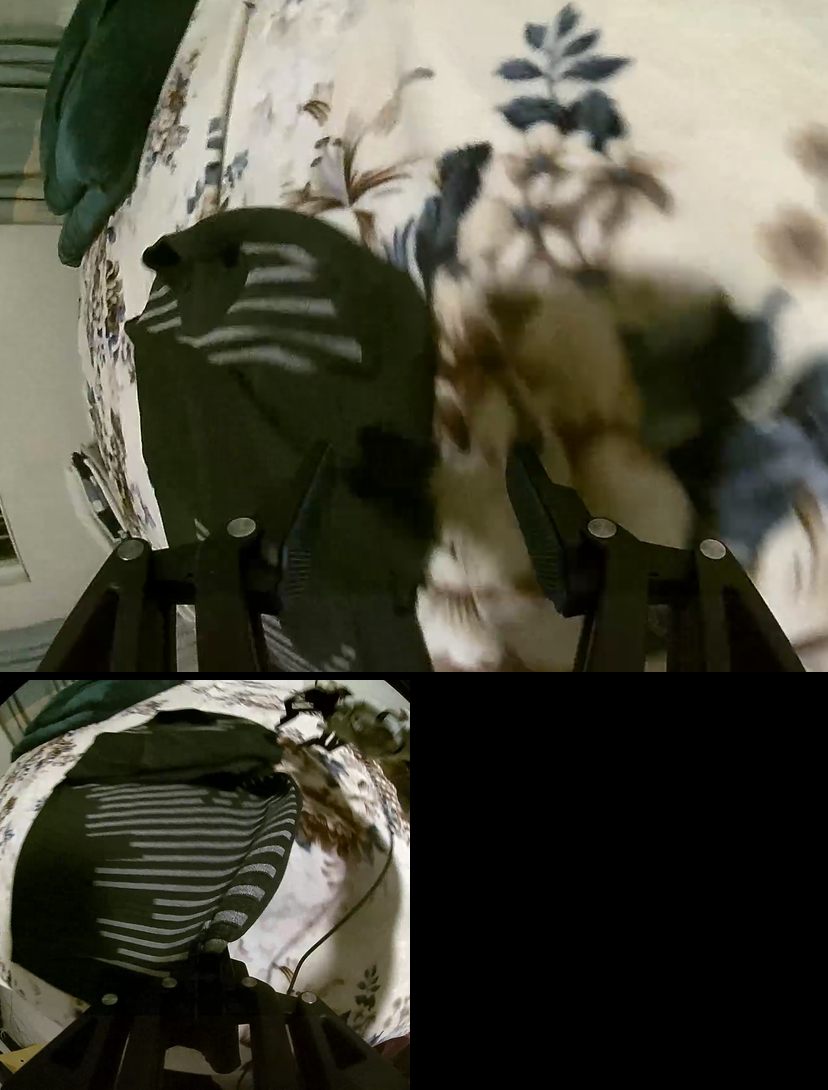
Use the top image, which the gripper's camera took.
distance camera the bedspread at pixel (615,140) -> About 0.105 meters.
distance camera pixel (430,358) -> About 0.152 meters.
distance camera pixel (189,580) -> About 0.060 meters.
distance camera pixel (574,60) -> About 0.110 meters.
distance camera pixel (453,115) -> About 0.143 meters.
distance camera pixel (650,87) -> About 0.095 meters.
